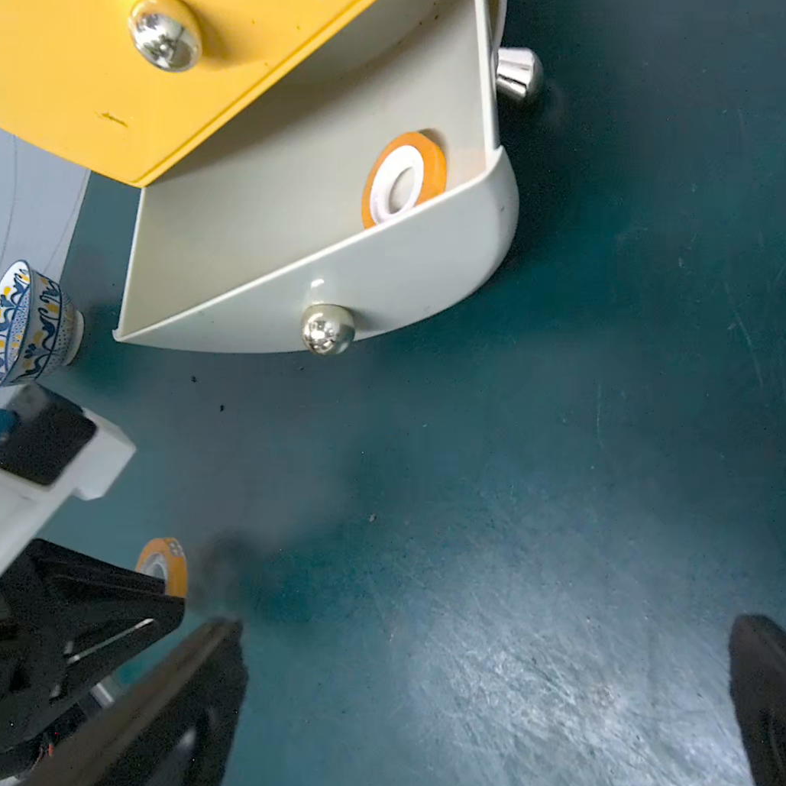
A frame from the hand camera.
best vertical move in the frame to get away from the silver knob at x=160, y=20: down
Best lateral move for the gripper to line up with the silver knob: left.
